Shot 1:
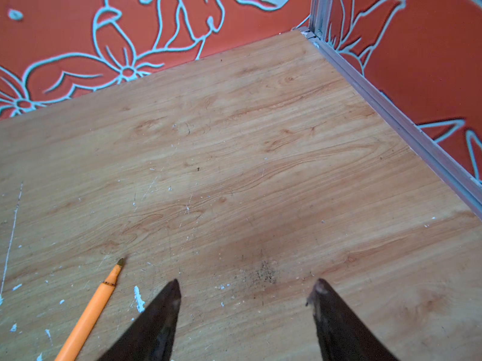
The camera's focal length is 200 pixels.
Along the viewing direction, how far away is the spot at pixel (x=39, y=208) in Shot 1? 30.5 cm.
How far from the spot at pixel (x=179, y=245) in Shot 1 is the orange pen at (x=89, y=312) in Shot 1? 10.1 cm.
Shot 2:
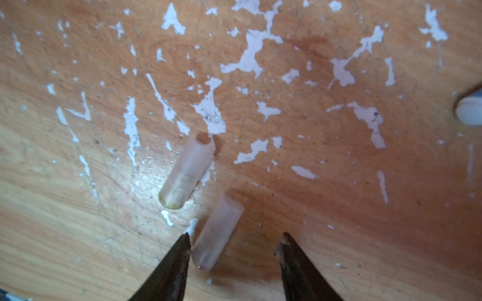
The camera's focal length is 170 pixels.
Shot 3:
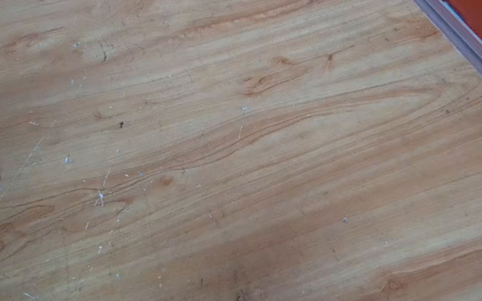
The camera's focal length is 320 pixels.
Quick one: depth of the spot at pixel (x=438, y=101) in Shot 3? 26.1 cm.
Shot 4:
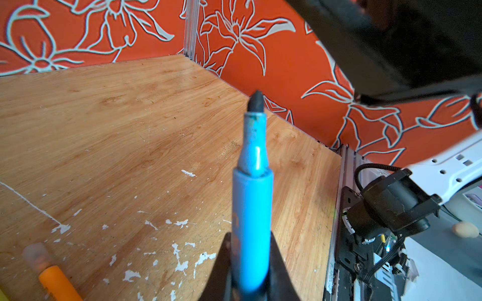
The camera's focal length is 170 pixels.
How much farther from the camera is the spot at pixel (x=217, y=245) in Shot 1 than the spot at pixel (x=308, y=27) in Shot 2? 14.4 cm.
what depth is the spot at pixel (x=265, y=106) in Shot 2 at 9.9 cm.
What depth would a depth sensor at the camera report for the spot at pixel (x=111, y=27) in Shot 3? 31.8 cm.
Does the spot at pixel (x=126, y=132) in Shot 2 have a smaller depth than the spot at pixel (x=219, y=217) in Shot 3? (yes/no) Yes.
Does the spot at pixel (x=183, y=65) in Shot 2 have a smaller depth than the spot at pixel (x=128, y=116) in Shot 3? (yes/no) Yes.
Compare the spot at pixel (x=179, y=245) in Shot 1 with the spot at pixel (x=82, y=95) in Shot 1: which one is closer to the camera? The spot at pixel (x=179, y=245) in Shot 1.
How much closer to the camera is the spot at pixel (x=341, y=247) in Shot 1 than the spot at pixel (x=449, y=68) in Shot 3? 6.0 cm.
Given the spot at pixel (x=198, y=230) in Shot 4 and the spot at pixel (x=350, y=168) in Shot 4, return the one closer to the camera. The spot at pixel (x=198, y=230) in Shot 4.
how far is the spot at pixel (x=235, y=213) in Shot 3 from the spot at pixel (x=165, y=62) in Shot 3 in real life 14.9 cm.
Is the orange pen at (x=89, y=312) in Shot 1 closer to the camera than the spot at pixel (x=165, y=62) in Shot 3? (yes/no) Yes.
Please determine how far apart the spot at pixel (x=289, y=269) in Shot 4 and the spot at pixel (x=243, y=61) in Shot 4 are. 63.3 cm.
